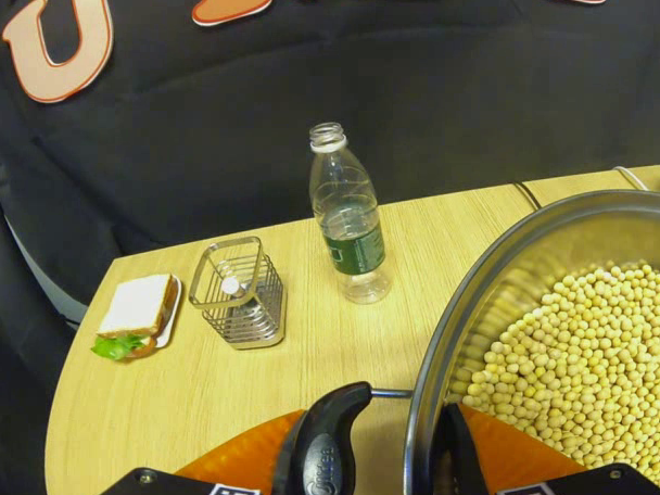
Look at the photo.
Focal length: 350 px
- Let me know the depth of the plastic bottle seen at [339, 179].
[A] 27.4 cm
[B] 18.4 cm
[C] 40.8 cm
- [A]
- please estimate depth for the black handle seen at [325, 461]
[A] 5.2 cm
[B] 9.3 cm
- [B]
- Quick one: is the plastic bottle seen at [339, 179] under 7 cm wide?
[A] Yes
[B] No
- [A]
